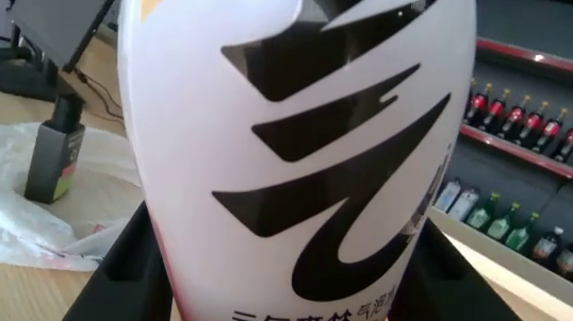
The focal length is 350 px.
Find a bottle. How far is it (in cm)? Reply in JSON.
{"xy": [551, 130], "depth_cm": 182.9}
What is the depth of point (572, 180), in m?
1.72
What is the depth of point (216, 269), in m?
0.07
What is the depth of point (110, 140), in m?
0.53
